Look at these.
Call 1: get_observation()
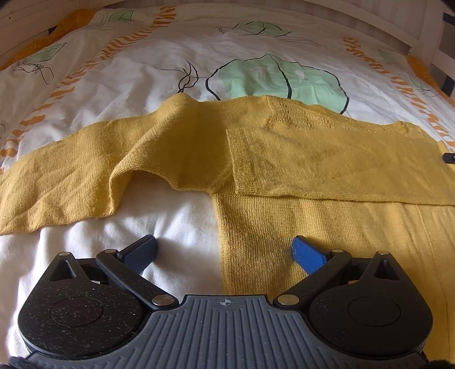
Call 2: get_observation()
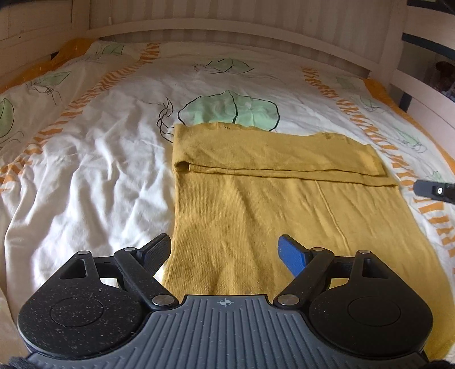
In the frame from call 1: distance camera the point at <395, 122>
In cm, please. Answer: 23.1
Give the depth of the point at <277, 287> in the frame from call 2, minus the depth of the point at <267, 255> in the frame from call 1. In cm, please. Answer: 4.7
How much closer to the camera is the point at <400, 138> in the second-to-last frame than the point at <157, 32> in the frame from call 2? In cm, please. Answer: 67.1
